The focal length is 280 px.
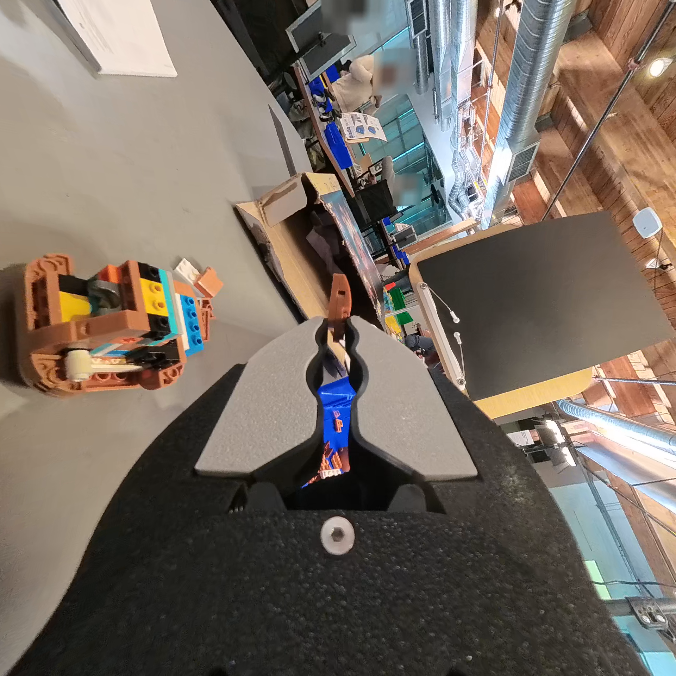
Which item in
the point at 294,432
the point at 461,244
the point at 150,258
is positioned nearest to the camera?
the point at 294,432

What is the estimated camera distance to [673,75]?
235.9cm

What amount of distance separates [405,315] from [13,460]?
7.083 ft

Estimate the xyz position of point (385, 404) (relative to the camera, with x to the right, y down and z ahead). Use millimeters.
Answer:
(14, 19, 81)

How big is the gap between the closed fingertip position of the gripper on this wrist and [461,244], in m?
0.516

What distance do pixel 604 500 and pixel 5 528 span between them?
273.96 inches

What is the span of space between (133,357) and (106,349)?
1.2cm

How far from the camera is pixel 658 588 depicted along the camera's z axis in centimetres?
405.4

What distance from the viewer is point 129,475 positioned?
0.062 m

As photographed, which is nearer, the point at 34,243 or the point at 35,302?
the point at 35,302

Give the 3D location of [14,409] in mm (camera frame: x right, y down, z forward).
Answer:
(-128, 28, 112)

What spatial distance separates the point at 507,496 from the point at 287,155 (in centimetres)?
71.3

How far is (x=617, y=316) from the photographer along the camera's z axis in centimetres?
53.1

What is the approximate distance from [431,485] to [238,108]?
57.7 centimetres

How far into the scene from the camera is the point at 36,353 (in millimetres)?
105

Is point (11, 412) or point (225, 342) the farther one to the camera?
point (225, 342)

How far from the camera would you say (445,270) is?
0.555 meters

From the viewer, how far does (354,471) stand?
0.257 ft

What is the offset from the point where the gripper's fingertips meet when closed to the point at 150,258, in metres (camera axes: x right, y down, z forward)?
(-0.129, -0.046, 0.052)

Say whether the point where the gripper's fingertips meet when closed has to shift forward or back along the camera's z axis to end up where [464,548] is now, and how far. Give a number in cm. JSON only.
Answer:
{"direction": "back", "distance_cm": 9.6}

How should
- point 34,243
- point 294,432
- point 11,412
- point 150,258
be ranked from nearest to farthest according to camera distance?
point 294,432, point 11,412, point 34,243, point 150,258

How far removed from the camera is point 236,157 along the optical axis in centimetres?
37.5

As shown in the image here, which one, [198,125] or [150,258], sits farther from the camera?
[198,125]

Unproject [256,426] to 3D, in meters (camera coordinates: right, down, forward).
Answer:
(-0.021, 0.023, 0.074)

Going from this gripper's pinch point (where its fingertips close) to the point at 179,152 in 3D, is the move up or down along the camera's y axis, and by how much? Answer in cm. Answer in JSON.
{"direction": "up", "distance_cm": 16.6}

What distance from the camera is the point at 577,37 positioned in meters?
2.936
